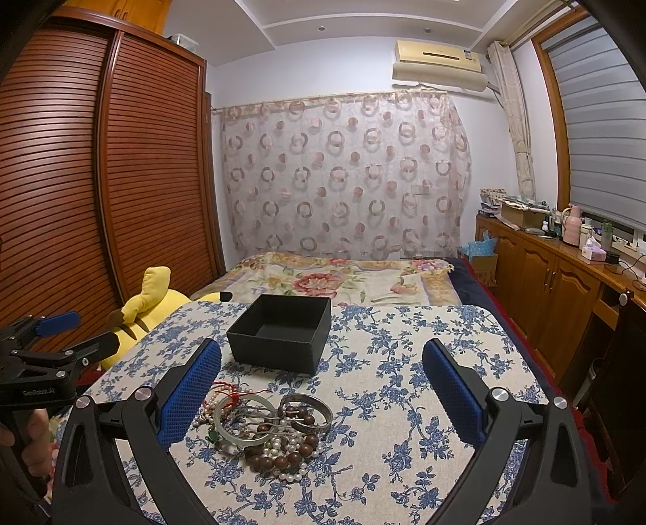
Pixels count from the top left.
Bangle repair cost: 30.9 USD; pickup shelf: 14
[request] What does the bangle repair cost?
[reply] The bangle repair costs 30.9 USD.
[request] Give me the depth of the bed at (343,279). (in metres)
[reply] 1.34m
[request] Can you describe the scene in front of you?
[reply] I'm in a bedroom with a large slatted wooden wardrobe on the left and wooden cabinets under a window on the right. In front of me, a floral-patterned cloth holds an open box and a pile of beaded jewelry and bangles. Behind it are more floral bedding and a curtain with a ring pattern, with an air conditioner mounted high on the wall.
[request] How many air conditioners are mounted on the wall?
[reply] There is one air conditioner.
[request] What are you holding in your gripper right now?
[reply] Nothing; the jaws are open.
